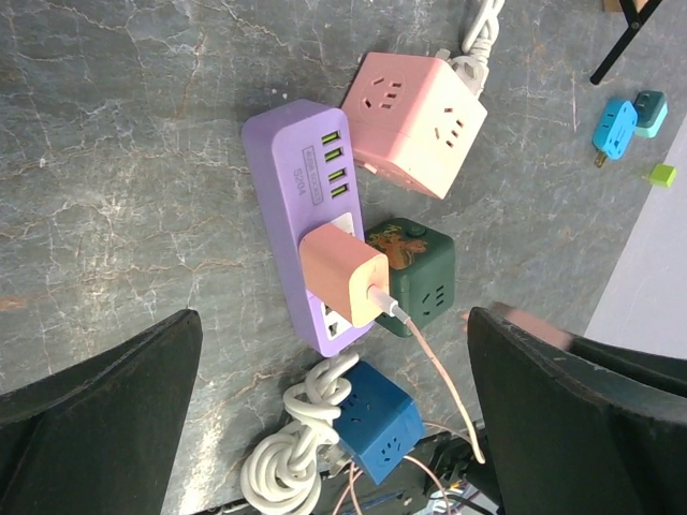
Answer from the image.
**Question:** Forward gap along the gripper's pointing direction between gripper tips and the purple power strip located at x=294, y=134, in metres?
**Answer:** 0.112

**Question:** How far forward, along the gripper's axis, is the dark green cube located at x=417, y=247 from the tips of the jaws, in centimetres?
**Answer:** 12.1

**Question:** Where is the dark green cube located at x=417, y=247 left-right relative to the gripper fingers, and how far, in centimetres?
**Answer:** 5.5 right

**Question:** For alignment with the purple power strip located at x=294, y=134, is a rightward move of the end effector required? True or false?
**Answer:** False

